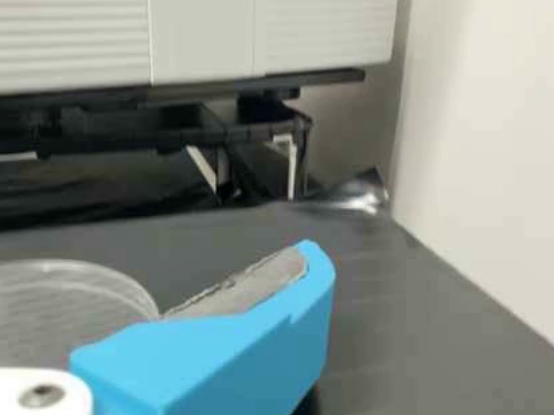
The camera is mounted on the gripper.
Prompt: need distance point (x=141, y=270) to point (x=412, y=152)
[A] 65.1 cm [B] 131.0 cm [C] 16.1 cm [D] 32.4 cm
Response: D

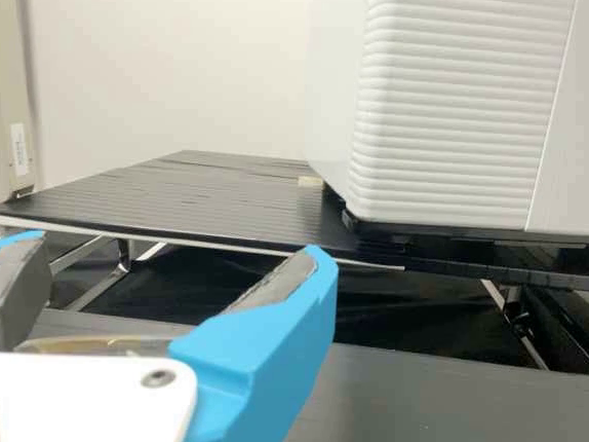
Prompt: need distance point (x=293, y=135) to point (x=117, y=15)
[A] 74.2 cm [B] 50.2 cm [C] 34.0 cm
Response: B

